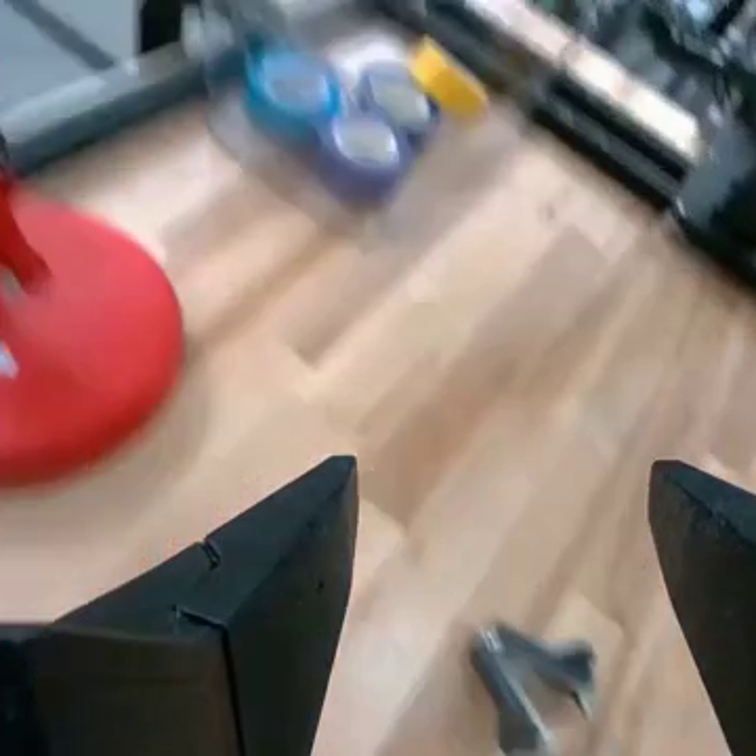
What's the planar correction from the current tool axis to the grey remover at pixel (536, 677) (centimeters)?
right by 3.1 and down by 17.5
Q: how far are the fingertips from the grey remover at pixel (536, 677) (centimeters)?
23.1
